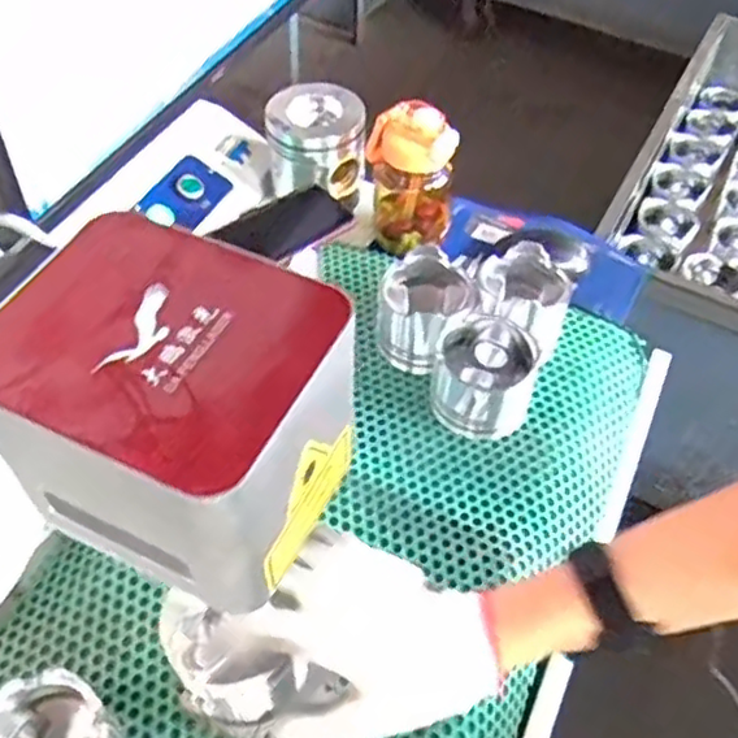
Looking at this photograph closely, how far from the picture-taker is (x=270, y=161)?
3.155 feet

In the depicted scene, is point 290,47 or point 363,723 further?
point 290,47

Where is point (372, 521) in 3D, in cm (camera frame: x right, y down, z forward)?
(0.3, 13.2, 68.3)

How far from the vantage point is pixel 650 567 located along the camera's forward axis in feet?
1.451

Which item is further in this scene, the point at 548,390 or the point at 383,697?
the point at 548,390

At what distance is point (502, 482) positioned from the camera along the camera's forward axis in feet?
2.367

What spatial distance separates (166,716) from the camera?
578mm

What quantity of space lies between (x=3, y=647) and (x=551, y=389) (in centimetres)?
53.9

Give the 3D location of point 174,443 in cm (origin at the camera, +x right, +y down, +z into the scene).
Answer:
(-6.3, 2.4, 25.6)

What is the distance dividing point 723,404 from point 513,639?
0.807 metres

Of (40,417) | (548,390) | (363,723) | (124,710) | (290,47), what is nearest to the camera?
(40,417)

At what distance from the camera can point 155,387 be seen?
0.883 feet

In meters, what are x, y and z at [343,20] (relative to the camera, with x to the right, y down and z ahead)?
(-0.084, -1.151, 2.604)

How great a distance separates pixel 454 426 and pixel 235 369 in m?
0.491

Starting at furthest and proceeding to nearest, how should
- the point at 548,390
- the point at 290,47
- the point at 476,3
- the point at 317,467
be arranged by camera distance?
the point at 476,3, the point at 290,47, the point at 548,390, the point at 317,467

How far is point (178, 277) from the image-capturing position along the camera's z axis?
30.3 centimetres

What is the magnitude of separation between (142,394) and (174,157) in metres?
0.789

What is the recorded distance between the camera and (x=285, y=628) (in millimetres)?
446

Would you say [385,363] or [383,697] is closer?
[383,697]

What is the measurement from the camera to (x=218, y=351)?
281mm

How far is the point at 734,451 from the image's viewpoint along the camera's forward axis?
1.182 metres

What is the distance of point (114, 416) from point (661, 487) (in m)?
1.229

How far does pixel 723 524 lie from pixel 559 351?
40.7 cm
